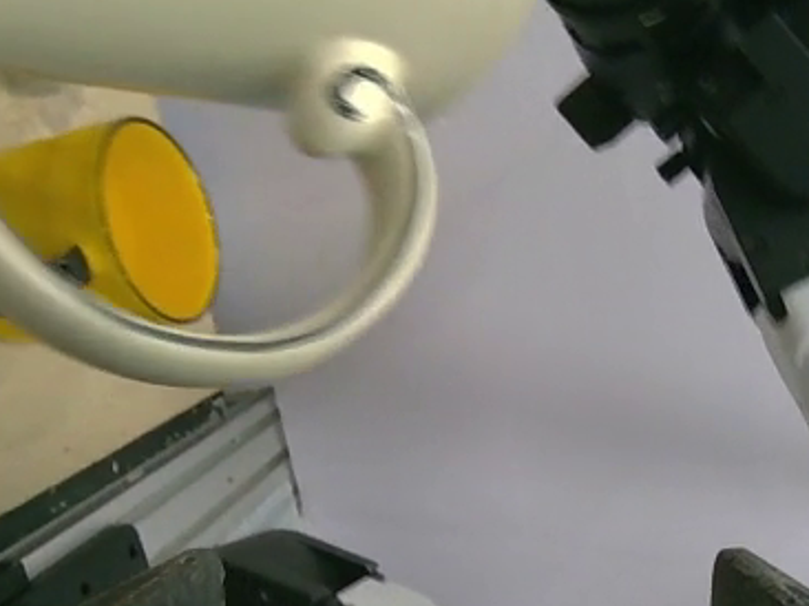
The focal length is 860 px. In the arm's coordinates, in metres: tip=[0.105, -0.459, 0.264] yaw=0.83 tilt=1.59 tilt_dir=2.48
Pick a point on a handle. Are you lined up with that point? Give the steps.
Handle: at (407, 215)
Spot straight below the gripper: left of the image
Error right in the image ~ -0.047 m, ignoring height (the point only appears right of the landing spot because of the viewpoint)
Error up in the image ~ 0.037 m
Image right, in the arm's axes = (cos(yaw), sin(yaw)) = (cos(0.83), sin(0.83)) = (0.675, 0.738)
Image up, in the arm's axes = (-sin(yaw), cos(yaw)) = (-0.738, 0.675)
Move = error right * image right + error up * image up = -0.047 * (0.675, 0.738) + 0.037 * (-0.738, 0.675) = (-0.059, -0.010) m
Goal = tip + move = (0.105, -0.459) + (-0.059, -0.010) = (0.046, -0.469) m
Distance to move = sqrt((-0.059)**2 + (-0.010)**2) = 0.060 m
Lined up (within 0.02 m)? 0.060 >= 0.02, so no
